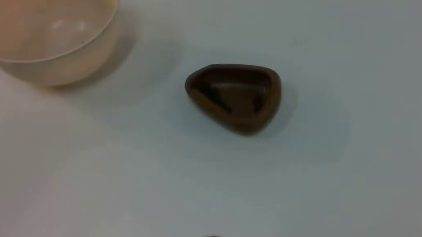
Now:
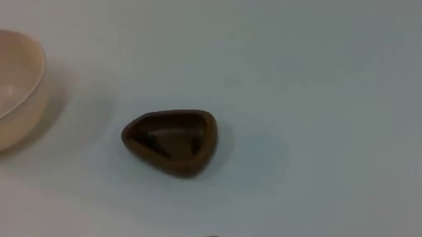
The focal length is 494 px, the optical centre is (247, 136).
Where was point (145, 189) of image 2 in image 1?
[203, 141]
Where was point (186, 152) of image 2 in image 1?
[247, 108]
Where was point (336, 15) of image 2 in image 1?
out of view
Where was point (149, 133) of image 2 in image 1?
[212, 85]
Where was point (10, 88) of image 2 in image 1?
[82, 24]
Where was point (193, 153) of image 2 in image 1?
[255, 111]
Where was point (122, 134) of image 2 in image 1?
[186, 82]
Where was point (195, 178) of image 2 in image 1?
[254, 136]
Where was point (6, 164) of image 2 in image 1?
[73, 98]
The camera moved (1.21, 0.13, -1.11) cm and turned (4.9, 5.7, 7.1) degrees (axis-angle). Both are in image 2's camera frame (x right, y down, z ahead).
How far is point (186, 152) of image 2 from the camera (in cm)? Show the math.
In image 1: (247, 108)
Lens distortion: small
Corrected for the turn = (247, 108) rotated by (-4.9, -5.7, -7.1) degrees = (197, 153)
Parallax in x = 197 - 186 = 11 px
Pixels from centre = 197 - 247 = -50 px
Depth = (focal length * move right - pixels from centre * move ahead) / parallax = (494 * 1.21 - (-50) * (-1.11)) / 11 = (597.74 - 55.5) / 11 = 542.24 / 11 = 49.3 cm
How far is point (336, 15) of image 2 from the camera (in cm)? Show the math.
In image 1: out of view, so can't triangulate
Depth by eye ≈ 62.3 cm
